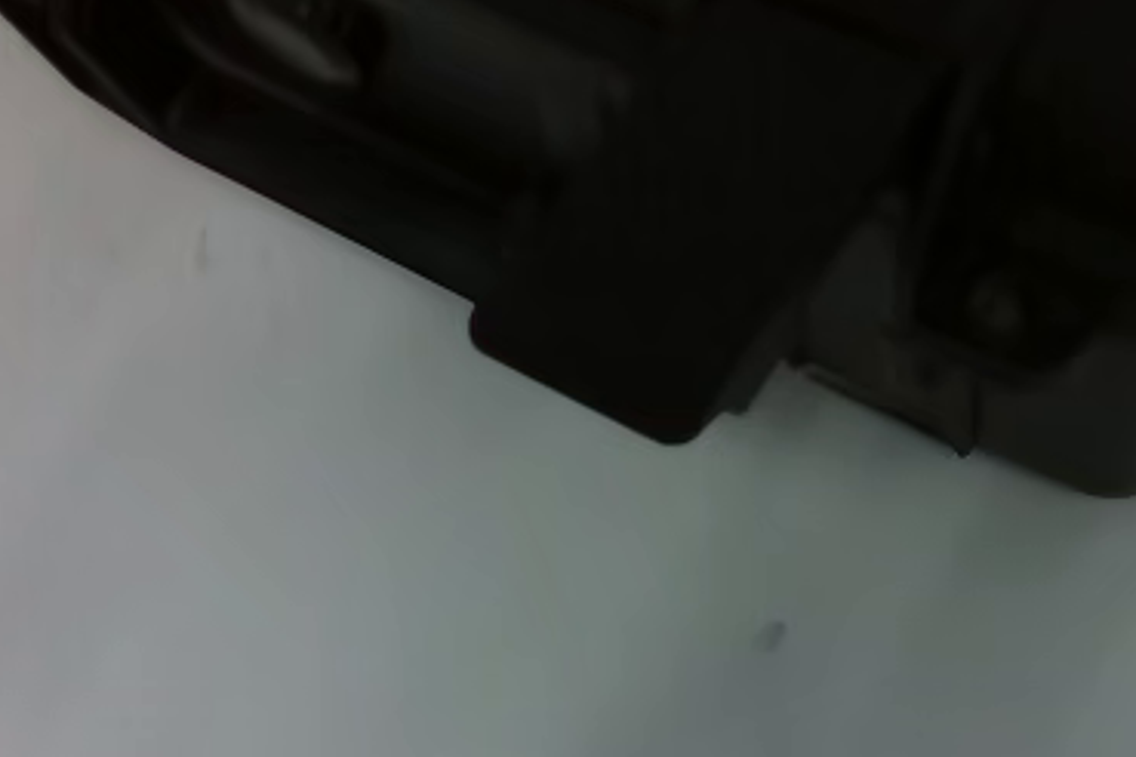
1. is one of the latches narrow enough for a gripper opening of 5.2 cm?
Yes
2. Horizontally in the photo, is the path from the latches to the box seen at 1060,204 to the right or to the left?
right
